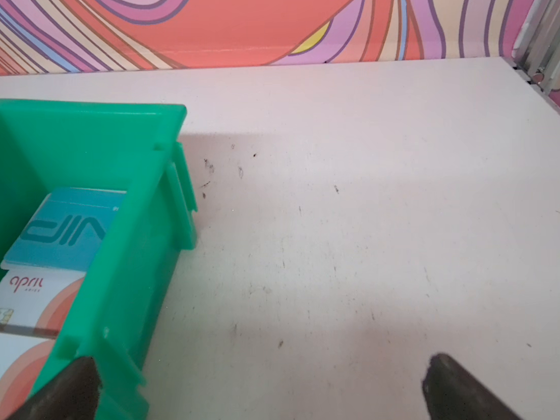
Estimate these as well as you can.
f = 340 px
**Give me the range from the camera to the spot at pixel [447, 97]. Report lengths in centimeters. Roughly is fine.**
about 33 cm

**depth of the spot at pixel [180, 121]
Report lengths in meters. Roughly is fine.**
about 0.18 m

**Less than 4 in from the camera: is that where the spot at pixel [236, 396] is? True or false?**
false

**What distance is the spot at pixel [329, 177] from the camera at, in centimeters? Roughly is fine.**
about 26 cm

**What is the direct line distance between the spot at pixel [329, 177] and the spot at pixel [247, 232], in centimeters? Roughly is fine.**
about 8 cm

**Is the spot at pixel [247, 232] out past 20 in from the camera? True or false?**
false

